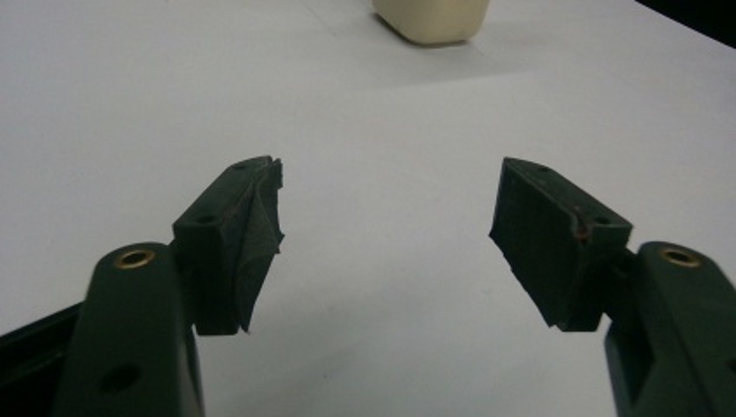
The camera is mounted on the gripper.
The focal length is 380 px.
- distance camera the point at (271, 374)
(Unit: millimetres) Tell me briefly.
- The estimated depth of the point at (271, 374) from the camera is 124 mm.
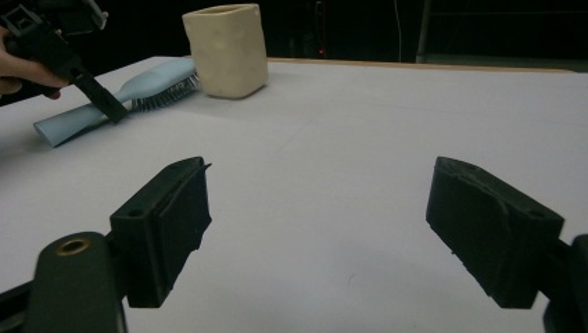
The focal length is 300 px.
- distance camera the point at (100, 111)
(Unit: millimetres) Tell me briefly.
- The estimated depth of the point at (100, 111) from the camera is 360 mm.
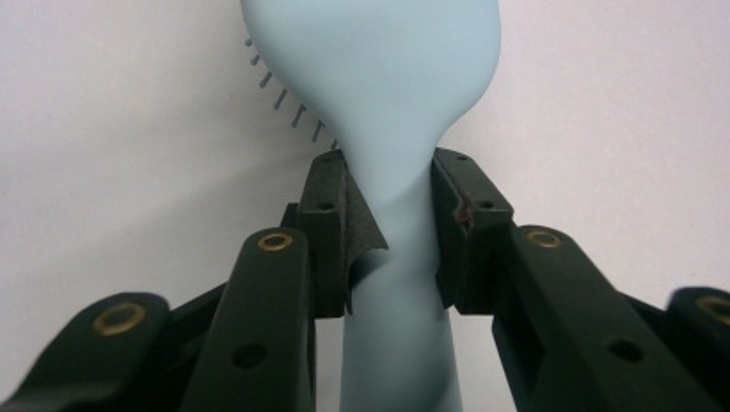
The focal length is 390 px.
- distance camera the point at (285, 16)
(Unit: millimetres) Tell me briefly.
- The estimated depth of the point at (285, 16) from the camera is 82 mm.
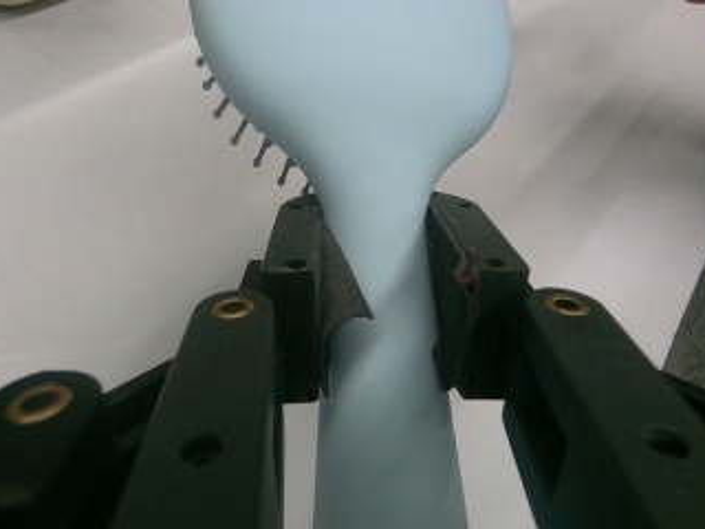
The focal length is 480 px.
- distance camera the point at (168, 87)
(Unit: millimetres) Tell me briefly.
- The estimated depth of the point at (168, 87) from the camera is 212 mm.
